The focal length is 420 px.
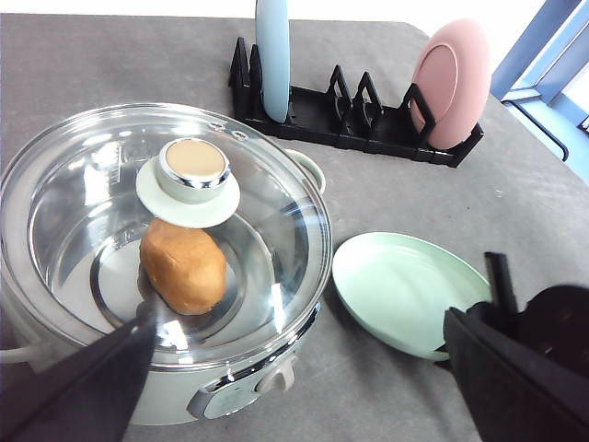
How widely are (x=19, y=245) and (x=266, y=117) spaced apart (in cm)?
40.6

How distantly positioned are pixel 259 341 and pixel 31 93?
46.7 centimetres

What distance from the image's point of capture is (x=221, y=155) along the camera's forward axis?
0.292 meters

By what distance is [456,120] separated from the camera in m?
0.648

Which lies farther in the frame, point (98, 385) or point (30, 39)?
point (30, 39)

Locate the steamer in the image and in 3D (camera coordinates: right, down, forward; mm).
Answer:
[162,267], at (-118, 39, 344)

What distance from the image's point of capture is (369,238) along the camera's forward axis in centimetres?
54.8

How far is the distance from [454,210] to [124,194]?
1.642 ft

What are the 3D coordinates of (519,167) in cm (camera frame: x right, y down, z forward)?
(42.7, -10.7, 84.3)

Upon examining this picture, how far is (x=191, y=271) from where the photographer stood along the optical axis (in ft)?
1.107

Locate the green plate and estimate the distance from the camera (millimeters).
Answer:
(405, 290), 538 millimeters

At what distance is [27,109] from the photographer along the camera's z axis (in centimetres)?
51.3

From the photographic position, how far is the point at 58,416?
0.079 meters

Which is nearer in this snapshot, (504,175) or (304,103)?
(304,103)

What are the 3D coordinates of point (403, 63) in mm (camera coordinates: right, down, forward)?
(224, -362, 966)

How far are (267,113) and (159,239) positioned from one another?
317 mm

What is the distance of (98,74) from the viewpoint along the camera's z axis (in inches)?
23.42

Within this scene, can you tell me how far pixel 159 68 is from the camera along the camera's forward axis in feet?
2.135

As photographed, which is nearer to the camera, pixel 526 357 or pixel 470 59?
pixel 526 357
